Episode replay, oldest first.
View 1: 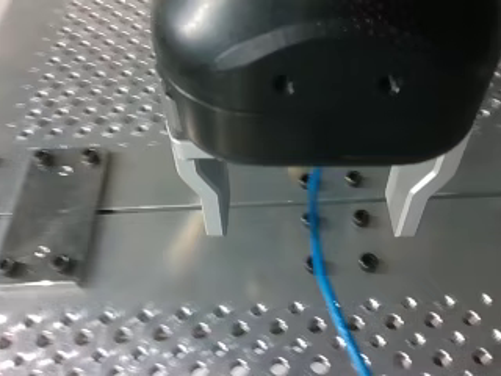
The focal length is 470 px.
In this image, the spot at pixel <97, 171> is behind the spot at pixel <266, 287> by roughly 5.3 centimetres.
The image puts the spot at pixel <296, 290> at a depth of 25.7 centimetres.
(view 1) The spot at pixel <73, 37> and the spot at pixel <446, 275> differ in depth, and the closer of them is the spot at pixel <446, 275>.
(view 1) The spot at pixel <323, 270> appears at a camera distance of 26.2 centimetres.
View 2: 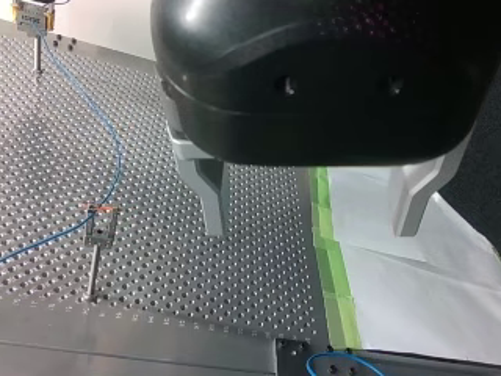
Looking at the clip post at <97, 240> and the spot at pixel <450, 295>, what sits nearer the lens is the clip post at <97, 240>.
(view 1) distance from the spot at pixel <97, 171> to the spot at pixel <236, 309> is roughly 13.2 centimetres
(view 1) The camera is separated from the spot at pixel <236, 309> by 25.3 centimetres.
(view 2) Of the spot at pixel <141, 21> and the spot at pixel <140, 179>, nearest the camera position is the spot at pixel <140, 179>.
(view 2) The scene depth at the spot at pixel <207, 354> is 60.5 centimetres.
